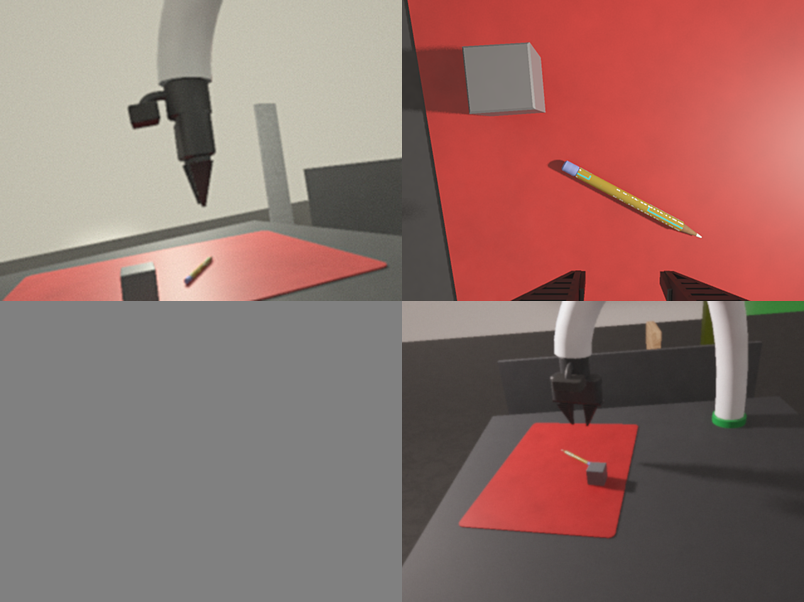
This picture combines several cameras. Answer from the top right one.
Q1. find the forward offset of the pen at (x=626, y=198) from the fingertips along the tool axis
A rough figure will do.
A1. The fingertips would draw level with the pen at (x=626, y=198) after a forward move of 8 cm.

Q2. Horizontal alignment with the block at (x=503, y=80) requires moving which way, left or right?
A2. With respect to the fingers, the block at (x=503, y=80) is located on the left.

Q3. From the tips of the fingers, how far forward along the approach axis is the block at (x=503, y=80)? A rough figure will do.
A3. The forward distance from the fingertips along the approach axis to the block at (x=503, y=80) is 5 cm.

